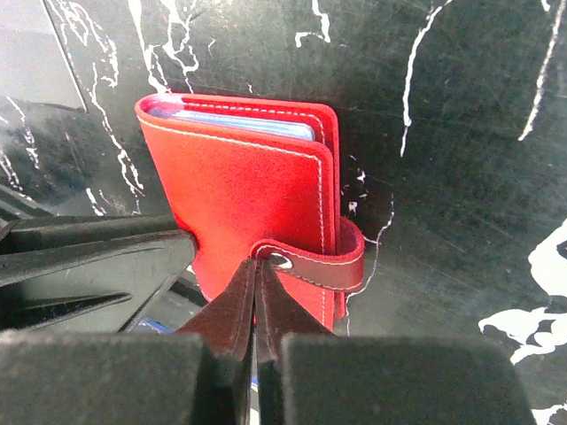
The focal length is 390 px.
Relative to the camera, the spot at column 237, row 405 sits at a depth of five centimetres.
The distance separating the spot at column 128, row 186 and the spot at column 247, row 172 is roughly ten centimetres.
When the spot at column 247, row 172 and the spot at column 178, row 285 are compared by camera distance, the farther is the spot at column 178, row 285.
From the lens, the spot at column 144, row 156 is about seventeen centimetres away.
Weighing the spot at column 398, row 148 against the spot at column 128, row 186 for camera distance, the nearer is the spot at column 398, row 148.
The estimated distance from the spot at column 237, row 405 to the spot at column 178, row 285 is twenty-three centimetres.
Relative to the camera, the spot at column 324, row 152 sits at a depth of eleven centimetres.
